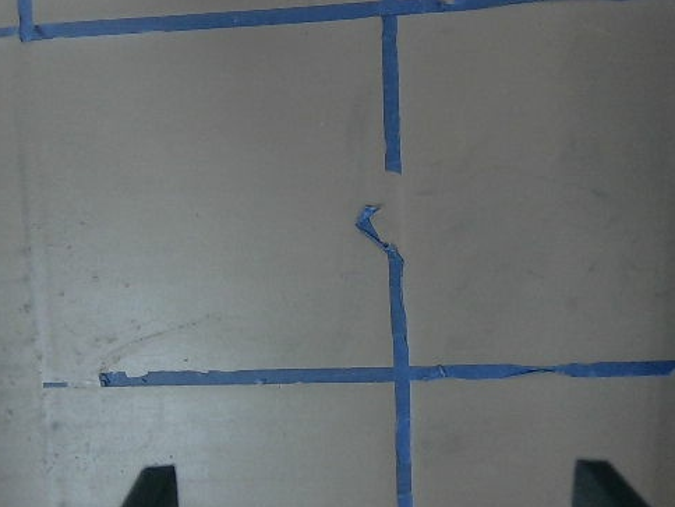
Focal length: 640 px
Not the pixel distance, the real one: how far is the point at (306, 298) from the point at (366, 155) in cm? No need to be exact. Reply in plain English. Looks like 10 centimeters.
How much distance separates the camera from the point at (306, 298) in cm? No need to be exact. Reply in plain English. Approximately 43 centimeters.
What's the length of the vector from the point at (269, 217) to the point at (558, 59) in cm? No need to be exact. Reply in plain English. Somewhere around 21 centimeters.
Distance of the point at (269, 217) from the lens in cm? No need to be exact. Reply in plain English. Depth: 43 centimeters.
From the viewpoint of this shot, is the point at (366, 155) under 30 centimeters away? No
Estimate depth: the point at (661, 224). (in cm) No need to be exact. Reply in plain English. Roughly 41 centimeters.
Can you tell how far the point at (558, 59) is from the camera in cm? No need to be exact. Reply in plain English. Roughly 40 centimeters.
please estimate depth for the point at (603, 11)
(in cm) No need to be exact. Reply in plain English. The camera is 40 centimeters from the point at (603, 11).
